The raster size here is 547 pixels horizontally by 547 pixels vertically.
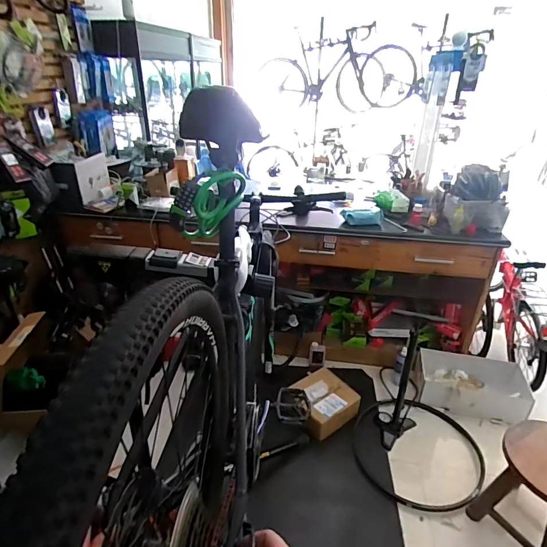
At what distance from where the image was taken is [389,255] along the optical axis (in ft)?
6.830

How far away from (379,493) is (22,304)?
78.21 inches

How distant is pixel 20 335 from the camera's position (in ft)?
5.541

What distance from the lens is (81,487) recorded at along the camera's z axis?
0.697 feet

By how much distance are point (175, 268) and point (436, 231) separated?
1.594 metres

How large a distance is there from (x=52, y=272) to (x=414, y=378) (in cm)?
231.3

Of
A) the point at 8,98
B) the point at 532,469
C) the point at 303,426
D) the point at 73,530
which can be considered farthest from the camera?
the point at 8,98

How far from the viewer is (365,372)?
7.624 ft

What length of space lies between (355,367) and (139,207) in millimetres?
1670

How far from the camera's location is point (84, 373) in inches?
10.32

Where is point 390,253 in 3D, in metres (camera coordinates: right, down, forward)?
(0.637, -0.111, 2.076)

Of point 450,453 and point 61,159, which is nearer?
point 450,453

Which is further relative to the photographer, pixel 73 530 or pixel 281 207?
pixel 281 207

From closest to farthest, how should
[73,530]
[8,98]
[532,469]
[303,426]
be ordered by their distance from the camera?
[73,530] → [532,469] → [303,426] → [8,98]

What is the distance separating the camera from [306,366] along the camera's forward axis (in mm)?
2325

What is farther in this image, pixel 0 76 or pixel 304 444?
pixel 0 76

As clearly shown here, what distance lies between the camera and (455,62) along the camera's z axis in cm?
201.7

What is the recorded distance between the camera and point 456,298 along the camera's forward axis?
7.683ft

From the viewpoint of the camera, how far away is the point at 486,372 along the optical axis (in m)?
2.220

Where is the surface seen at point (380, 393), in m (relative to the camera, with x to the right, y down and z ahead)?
(0.613, 0.686, 2.191)

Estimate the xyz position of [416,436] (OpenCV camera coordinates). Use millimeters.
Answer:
(713, 810, 1904)

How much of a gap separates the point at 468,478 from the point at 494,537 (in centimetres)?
23.2

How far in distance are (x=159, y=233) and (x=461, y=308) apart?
1.868m
